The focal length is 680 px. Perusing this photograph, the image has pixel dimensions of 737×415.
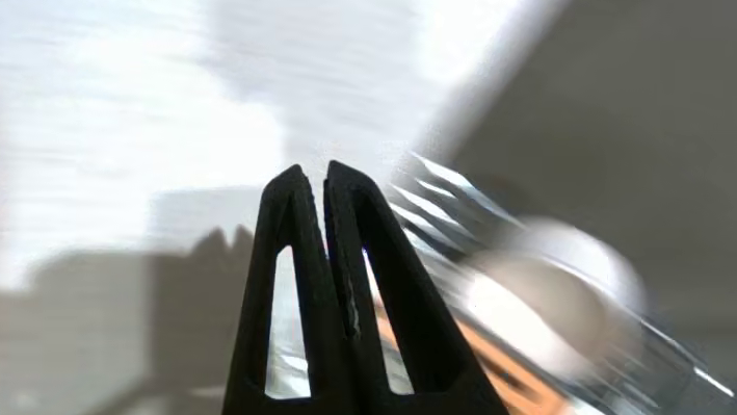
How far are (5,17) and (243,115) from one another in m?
0.08

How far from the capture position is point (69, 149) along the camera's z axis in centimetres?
20.2

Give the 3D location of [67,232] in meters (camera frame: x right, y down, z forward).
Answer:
(-0.093, 0.008, 0.197)

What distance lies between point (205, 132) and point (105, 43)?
0.04 meters

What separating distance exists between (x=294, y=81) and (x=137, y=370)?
0.343 feet

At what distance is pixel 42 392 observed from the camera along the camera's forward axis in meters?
0.19

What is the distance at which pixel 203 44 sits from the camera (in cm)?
21.8

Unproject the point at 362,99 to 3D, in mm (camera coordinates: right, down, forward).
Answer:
(-3, -36, 226)

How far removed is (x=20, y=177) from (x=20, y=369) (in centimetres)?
5.9

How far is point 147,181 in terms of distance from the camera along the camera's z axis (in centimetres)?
20.6

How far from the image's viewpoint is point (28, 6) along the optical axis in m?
0.21

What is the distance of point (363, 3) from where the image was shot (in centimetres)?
23.2

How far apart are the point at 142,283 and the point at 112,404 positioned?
3.7 cm

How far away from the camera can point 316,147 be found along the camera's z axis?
0.22m

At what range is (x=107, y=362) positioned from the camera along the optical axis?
0.633ft

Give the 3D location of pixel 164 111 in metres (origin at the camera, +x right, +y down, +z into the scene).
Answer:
(-0.066, -0.031, 0.211)

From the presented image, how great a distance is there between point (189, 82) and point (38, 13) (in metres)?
0.05

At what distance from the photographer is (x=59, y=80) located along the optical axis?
0.674ft
